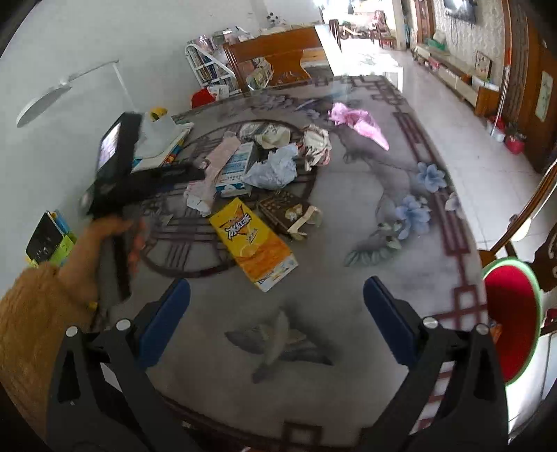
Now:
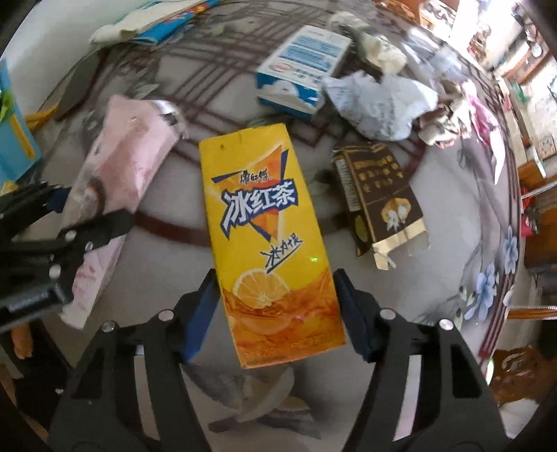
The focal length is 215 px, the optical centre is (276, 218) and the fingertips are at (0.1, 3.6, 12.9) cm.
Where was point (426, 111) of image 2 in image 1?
[293, 157]
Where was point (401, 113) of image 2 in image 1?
[277, 170]
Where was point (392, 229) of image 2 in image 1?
[294, 219]
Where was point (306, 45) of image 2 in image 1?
[232, 161]
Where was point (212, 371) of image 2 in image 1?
[241, 330]
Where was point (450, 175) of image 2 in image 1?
[340, 173]
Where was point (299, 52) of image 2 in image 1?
[230, 167]
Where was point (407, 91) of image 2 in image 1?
[278, 156]
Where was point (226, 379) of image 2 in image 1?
[250, 332]
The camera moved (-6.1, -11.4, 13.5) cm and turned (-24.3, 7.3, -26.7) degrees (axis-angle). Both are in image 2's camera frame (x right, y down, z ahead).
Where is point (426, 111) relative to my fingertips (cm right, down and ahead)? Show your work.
Match in image 1: (293, 157)
Lens distortion: too large to triangulate
Depth by eye ≈ 12.1 cm
Right of the camera ≈ 11.7 cm
Down from the camera ≈ -8.4 cm
Offset = (right, down, depth) - fingertips = (11.7, -8.4, 12.1) - (0.1, 3.6, 12.9) = (11.6, -12.0, -0.8) cm
Would the fingertips close on that exact spot? no
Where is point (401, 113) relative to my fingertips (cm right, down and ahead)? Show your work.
Match in image 1: (277, 170)
Lens distortion: too large to triangulate
Depth by eye ≈ 12.1 cm
Right of the camera ≈ 8.9 cm
Down from the camera ≈ -7.5 cm
Offset = (right, down, depth) - fingertips = (8.9, -7.5, 12.1) - (0.1, 3.6, 12.9) = (8.8, -11.1, -0.8) cm
Would the fingertips close on that exact spot? no
